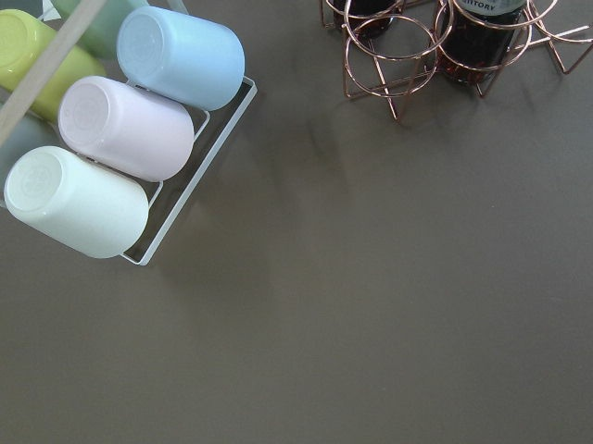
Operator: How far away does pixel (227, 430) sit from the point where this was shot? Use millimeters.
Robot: 402 millimeters
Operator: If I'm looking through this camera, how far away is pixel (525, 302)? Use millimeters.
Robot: 396 millimeters
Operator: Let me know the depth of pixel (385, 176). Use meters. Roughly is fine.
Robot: 0.44 meters
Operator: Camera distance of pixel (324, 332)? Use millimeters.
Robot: 411 millimeters
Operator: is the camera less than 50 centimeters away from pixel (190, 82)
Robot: yes
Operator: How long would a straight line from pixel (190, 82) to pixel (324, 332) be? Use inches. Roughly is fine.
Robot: 10 inches
